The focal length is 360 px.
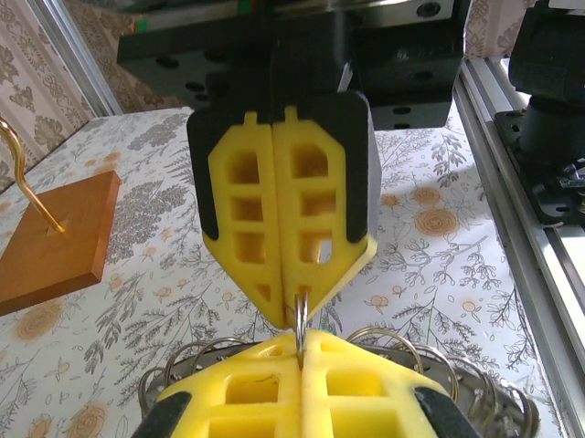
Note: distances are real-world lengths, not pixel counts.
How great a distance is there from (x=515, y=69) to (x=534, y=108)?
0.047 metres

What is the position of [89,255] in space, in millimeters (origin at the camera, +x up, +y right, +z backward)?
(-38, -223, -382)

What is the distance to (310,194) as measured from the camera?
0.097 metres

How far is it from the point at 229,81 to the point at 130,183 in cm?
46.6

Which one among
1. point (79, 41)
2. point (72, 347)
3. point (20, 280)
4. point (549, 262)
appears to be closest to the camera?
point (549, 262)

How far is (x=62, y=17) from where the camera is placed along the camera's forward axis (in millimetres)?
669

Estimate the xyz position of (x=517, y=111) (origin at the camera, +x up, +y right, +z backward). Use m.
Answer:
(0.135, 0.279, -0.442)

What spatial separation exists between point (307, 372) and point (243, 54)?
0.274 ft

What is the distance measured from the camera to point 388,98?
127 mm

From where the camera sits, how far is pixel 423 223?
1.131 ft

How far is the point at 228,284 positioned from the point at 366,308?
0.129 meters

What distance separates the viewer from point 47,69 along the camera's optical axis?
674mm

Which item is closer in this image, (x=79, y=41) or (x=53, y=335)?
(x=53, y=335)

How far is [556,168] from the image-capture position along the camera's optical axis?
34.5 centimetres

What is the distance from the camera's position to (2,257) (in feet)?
1.337

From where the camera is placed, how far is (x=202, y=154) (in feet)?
0.339

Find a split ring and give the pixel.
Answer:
[300, 322]
